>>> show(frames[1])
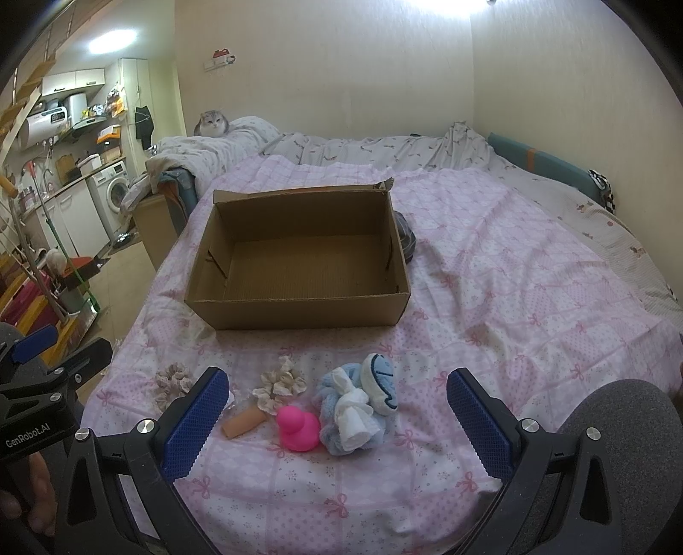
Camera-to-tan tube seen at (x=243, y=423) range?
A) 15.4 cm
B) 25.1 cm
B
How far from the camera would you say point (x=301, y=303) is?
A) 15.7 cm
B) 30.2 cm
B
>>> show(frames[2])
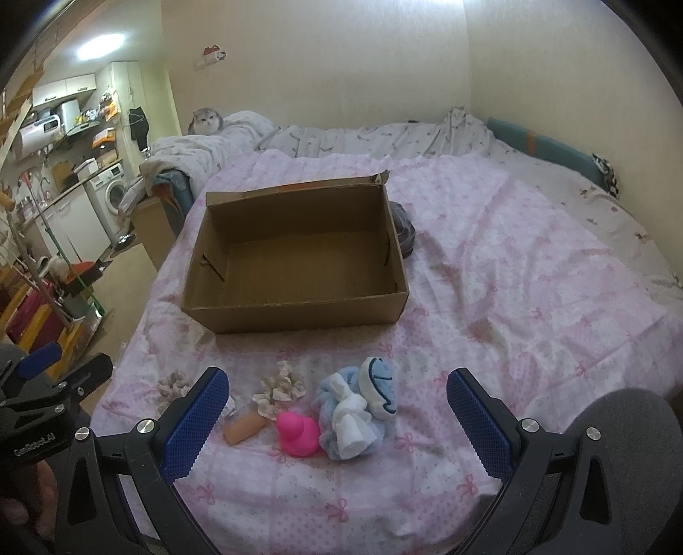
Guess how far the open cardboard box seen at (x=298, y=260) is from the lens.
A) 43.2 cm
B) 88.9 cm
A
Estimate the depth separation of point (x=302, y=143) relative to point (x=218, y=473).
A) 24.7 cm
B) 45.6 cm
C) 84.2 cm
C
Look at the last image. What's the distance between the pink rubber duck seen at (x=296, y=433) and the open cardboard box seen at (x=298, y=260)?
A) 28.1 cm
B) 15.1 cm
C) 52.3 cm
A
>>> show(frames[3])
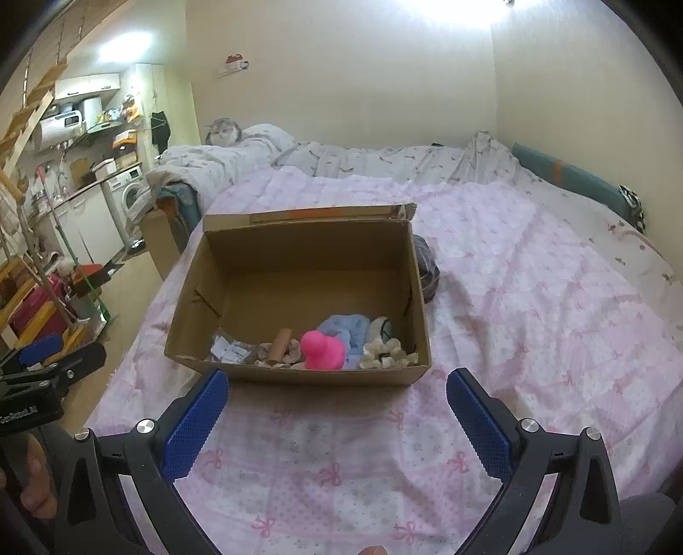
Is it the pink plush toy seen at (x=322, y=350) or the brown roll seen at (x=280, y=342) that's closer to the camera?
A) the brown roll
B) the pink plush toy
B
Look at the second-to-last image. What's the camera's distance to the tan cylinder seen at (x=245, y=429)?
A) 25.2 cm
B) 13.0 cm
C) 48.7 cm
A
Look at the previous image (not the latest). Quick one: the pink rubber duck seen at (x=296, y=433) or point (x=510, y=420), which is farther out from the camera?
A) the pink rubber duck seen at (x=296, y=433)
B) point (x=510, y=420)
A
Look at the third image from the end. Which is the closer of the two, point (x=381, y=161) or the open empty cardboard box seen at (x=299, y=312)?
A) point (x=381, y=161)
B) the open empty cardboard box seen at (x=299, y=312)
B
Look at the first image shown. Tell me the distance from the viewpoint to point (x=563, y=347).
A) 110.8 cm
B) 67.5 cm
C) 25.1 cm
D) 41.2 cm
C
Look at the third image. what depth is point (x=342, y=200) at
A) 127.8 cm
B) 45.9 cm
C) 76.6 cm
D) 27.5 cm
C
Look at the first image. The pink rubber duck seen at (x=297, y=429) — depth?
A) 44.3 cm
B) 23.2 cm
B
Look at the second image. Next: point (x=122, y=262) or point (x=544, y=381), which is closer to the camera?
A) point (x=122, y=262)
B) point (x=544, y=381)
B
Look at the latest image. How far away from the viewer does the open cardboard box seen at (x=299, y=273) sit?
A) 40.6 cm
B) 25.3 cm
A
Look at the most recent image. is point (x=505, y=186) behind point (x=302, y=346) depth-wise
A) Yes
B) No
A
